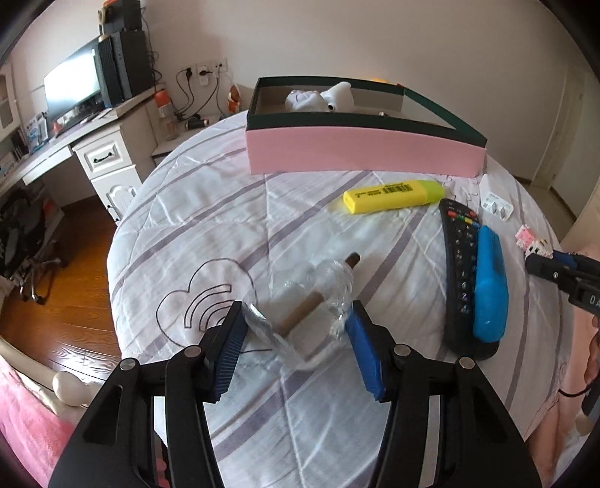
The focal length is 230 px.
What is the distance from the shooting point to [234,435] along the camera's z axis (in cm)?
7.7

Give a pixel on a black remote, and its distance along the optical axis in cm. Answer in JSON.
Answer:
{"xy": [459, 262], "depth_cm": 12.6}

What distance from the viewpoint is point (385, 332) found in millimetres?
86

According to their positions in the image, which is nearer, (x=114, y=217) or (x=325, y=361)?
(x=325, y=361)

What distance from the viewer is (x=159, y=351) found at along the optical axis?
102 millimetres

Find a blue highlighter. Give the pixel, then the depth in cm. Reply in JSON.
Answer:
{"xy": [489, 285], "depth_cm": 9.2}

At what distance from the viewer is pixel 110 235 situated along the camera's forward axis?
111.4cm

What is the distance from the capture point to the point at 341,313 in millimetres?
113

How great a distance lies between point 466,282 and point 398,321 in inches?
2.08

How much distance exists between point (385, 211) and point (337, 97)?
19.8cm

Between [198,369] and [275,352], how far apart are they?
46mm

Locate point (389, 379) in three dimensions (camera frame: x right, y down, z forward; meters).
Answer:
(0.031, 0.043, 0.062)

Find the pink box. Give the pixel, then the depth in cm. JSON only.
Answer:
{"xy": [360, 149], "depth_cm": 19.7}

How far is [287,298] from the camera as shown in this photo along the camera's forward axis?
0.12 m

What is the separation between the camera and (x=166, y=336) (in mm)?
107

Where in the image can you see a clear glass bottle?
(307, 300)

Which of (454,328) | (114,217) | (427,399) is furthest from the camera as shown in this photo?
(114,217)

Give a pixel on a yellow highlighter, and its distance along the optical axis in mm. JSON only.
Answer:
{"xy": [393, 192], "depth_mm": 169}

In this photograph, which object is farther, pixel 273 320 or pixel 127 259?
pixel 127 259

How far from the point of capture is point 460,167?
0.21 meters

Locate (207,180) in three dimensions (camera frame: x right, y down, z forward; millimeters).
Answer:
(-80, -61, 197)

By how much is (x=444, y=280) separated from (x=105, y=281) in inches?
53.58
